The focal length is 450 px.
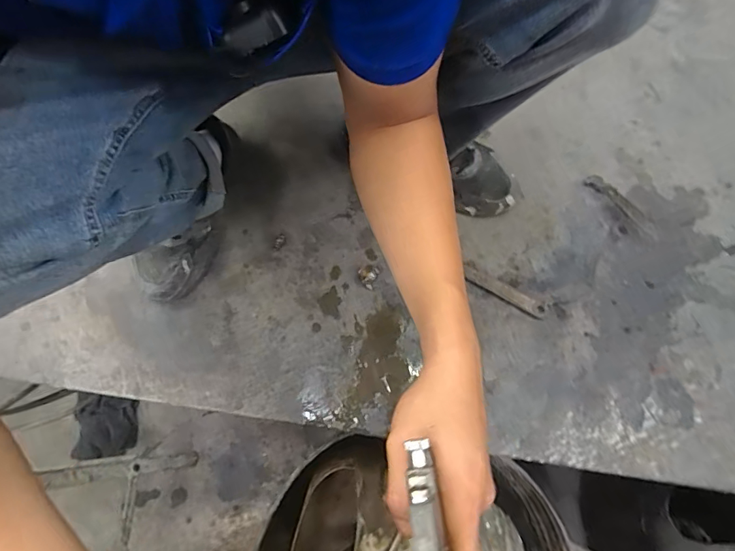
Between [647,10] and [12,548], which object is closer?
[12,548]

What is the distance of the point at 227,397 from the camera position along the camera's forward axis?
0.643m

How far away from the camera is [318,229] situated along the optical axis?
734 mm

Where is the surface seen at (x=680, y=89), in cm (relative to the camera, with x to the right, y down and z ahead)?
(58.0, -34.6, 83.3)

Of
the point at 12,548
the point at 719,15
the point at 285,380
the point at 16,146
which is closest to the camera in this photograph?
the point at 12,548

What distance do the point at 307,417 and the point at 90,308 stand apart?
1.230 feet

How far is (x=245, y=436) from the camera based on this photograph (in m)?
1.134

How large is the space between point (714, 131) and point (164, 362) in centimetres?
99.7

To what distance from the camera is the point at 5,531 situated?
0.740 ft

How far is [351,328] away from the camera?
67.5cm

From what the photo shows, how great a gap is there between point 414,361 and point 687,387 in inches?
15.38

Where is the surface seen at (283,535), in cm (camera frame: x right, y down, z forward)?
(-17.8, 54.8, 94.5)

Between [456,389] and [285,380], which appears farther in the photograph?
[285,380]

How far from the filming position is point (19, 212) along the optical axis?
11.40 inches

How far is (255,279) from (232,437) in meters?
0.610

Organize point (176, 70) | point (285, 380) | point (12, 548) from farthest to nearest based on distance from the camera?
1. point (285, 380)
2. point (176, 70)
3. point (12, 548)

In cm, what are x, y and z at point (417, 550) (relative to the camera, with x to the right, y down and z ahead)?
(2.6, 14.4, 23.5)

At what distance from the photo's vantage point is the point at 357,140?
16.34 inches

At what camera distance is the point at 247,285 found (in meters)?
0.700

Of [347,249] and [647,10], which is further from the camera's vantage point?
[347,249]

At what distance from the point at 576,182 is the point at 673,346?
0.974 ft

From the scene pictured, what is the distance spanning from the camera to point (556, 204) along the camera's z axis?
29.30 inches

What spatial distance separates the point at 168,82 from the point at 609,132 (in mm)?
738
